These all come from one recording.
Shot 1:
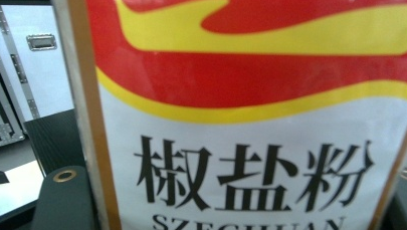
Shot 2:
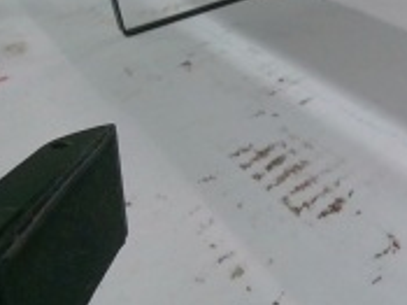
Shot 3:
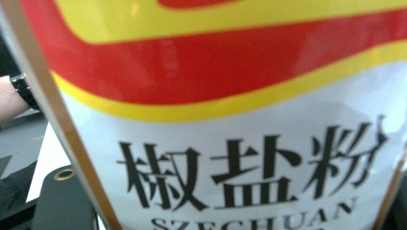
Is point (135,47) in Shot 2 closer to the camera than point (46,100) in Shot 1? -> yes
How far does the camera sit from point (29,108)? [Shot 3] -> approx. 0.36 m
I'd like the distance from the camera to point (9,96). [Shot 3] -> approx. 0.33 m
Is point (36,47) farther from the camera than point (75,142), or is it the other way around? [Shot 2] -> point (36,47)
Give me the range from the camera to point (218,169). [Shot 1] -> approx. 0.05 m
